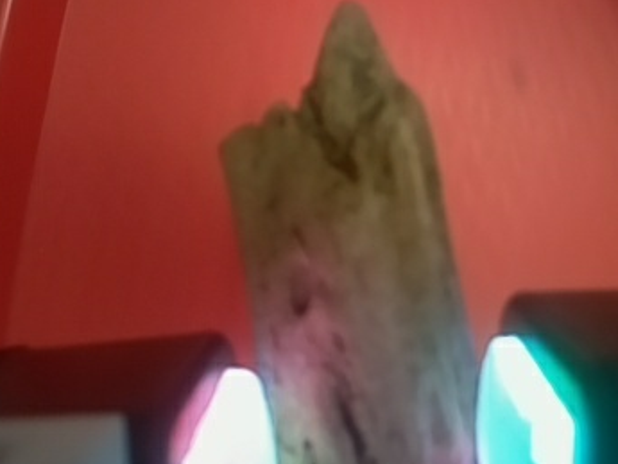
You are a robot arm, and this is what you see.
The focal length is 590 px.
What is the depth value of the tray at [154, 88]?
In camera coordinates, the tray at [154, 88] has a depth of 16.0 cm.
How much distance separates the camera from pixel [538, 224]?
The photo places pixel [538, 224] at a depth of 16.2 cm.
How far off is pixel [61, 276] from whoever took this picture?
The depth of pixel [61, 276] is 16.9 cm.
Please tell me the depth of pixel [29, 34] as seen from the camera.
In camera coordinates, pixel [29, 34] has a depth of 15.4 cm.
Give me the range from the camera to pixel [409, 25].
The distance from the camera to pixel [409, 25] comes out to 15.4 cm.
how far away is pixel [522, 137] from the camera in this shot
Pixel [522, 137] lies at roughly 15.8 cm from the camera.
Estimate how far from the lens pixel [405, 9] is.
Judging by eye, pixel [405, 9] is 15.4 cm from the camera.
